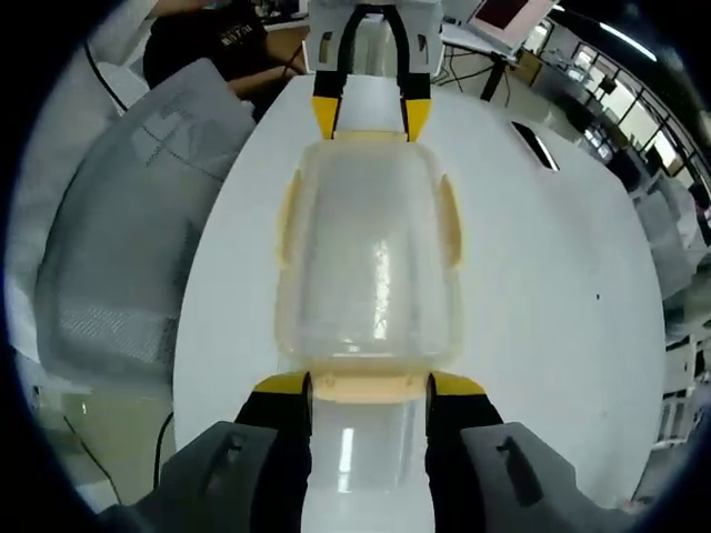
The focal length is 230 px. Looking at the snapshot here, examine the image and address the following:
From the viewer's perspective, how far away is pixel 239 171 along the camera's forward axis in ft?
0.89

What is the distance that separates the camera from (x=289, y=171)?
27.5 centimetres

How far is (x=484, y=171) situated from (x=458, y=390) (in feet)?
1.09

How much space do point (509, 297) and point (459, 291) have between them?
79mm

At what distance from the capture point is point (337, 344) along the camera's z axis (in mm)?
162

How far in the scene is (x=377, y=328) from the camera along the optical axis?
0.551 feet

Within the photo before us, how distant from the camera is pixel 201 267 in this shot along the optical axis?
8.66 inches

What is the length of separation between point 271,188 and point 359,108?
0.23 metres

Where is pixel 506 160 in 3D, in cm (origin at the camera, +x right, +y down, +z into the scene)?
(25.1, -19.4, 32.7)

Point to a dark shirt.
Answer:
[222,39]

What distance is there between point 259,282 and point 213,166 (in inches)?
8.80

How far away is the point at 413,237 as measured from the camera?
0.20 meters

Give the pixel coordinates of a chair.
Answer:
(123, 243)

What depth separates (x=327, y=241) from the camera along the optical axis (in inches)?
7.58

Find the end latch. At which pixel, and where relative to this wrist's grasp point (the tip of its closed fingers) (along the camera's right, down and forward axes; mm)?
[368, 383], offset (-9, 2, -18)

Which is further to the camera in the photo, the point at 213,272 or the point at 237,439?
the point at 213,272

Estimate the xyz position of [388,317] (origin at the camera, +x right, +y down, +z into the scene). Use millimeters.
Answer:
(18, 35, 171)

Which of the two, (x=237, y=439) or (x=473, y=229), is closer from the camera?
(x=237, y=439)

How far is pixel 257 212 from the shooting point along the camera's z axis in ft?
0.82

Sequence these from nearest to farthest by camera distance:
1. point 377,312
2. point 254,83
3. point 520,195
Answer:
point 377,312, point 520,195, point 254,83
